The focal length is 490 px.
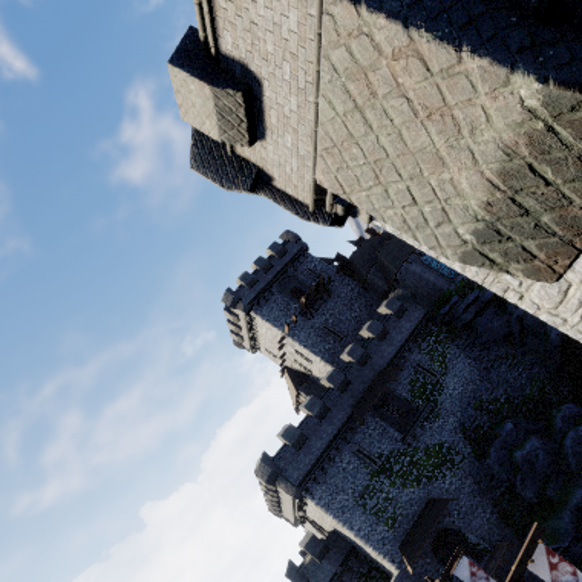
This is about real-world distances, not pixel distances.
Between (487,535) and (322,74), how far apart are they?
39.9 m

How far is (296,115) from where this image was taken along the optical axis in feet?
31.2

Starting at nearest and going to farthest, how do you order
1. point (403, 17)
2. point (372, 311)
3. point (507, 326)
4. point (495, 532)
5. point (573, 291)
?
point (403, 17) → point (573, 291) → point (495, 532) → point (507, 326) → point (372, 311)

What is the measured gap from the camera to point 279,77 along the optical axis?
9.12 m

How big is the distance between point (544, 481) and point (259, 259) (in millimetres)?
34161

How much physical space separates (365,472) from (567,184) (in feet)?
125

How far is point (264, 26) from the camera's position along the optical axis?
8.56 m

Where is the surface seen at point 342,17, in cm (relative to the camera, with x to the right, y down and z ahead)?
(27, -138, 261)

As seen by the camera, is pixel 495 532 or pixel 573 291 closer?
pixel 573 291

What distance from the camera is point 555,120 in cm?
229

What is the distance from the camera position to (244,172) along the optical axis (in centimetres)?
1167

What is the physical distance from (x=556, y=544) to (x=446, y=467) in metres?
9.06

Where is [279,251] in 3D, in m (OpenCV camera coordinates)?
(-1.13, -4.13, 54.59)

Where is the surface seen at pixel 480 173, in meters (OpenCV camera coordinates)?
(1.03, -0.63, 2.68)

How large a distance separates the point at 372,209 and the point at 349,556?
4121 cm

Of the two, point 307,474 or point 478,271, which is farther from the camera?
point 307,474

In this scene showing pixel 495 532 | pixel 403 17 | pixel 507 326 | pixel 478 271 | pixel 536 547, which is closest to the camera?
pixel 403 17

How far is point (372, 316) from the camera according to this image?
2012 inches

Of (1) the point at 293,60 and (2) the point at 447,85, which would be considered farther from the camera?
(1) the point at 293,60

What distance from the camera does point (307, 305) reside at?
5142cm

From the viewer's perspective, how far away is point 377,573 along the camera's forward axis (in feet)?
123

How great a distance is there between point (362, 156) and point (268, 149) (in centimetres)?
797

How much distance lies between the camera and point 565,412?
116 feet
